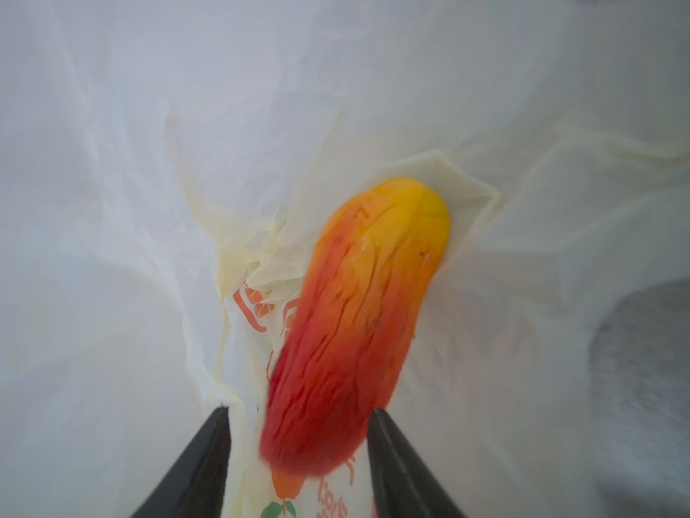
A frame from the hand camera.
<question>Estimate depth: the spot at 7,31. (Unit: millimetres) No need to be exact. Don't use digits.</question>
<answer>Two hundred seven millimetres</answer>
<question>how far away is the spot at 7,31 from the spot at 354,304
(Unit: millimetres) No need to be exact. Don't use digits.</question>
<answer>Three hundred sixty-six millimetres</answer>
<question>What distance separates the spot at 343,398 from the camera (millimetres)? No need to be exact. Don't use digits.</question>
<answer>One hundred two millimetres</answer>
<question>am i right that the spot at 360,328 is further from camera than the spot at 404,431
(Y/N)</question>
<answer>N</answer>
